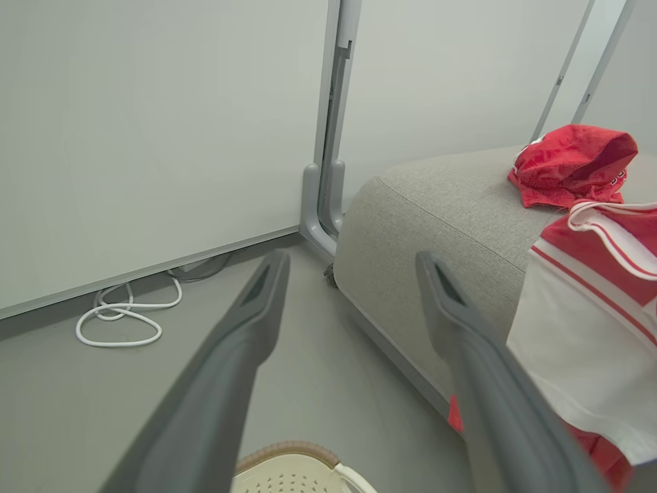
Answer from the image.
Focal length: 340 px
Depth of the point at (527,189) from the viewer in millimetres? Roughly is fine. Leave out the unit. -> 423
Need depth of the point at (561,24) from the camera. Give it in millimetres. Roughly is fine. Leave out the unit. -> 1010
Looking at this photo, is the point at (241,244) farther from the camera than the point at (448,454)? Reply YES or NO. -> YES
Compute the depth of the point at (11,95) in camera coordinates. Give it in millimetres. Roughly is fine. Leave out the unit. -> 438
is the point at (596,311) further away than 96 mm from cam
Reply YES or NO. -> YES
